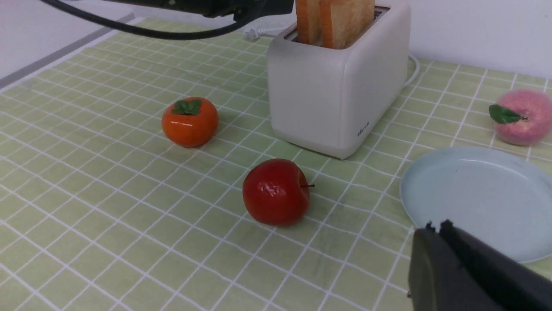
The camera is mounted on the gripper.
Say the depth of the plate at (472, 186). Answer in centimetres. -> 50
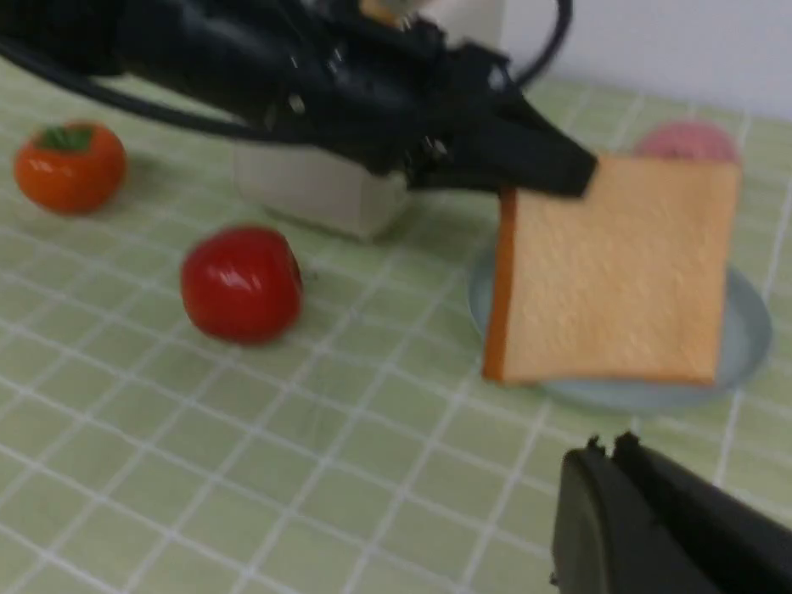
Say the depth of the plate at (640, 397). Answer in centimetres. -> 45
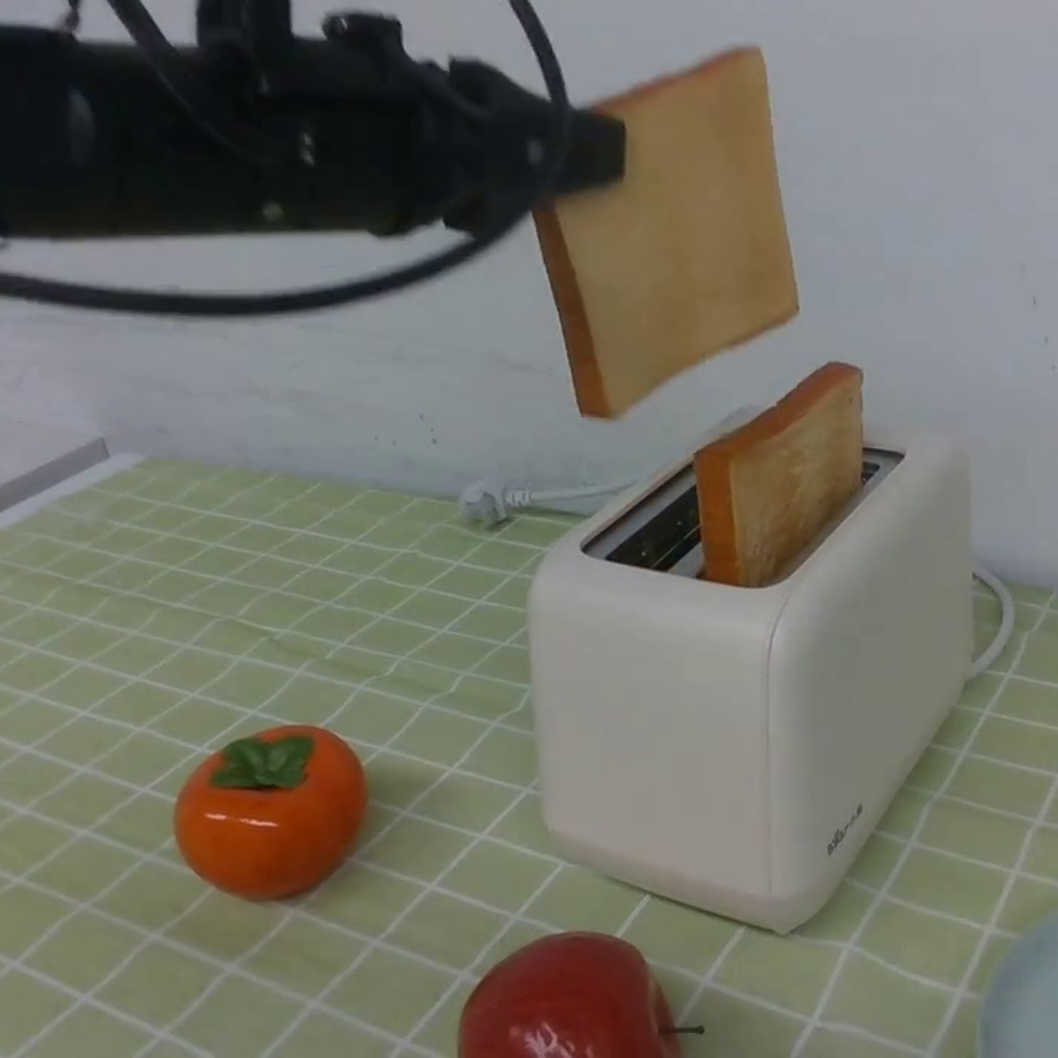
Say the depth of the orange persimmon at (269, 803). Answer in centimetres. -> 61
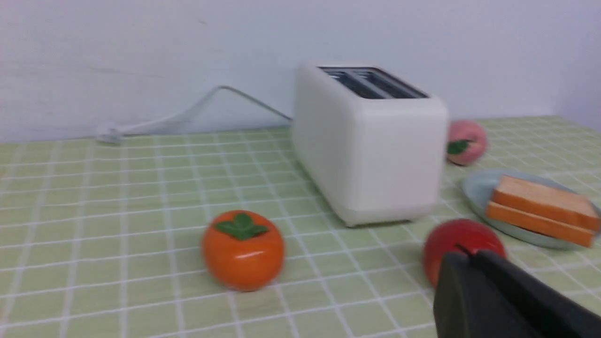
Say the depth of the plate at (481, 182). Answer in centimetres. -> 65
